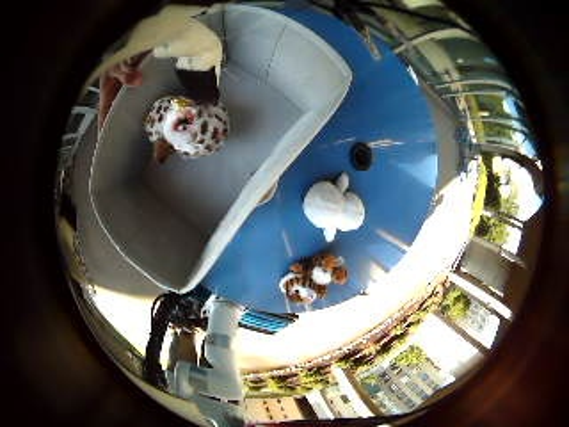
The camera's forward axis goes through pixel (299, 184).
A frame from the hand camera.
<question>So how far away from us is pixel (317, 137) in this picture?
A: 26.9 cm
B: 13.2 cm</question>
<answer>A</answer>
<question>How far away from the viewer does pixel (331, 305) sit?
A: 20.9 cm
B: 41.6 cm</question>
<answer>B</answer>
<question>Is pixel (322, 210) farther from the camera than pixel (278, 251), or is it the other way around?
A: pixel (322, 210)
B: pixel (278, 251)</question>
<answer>B</answer>
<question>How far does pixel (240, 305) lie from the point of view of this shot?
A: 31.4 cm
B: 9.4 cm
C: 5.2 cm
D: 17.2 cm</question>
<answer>A</answer>
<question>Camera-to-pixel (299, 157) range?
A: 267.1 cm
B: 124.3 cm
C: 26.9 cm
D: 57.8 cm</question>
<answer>C</answer>
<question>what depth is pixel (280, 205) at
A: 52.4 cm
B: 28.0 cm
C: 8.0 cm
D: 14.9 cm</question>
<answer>B</answer>
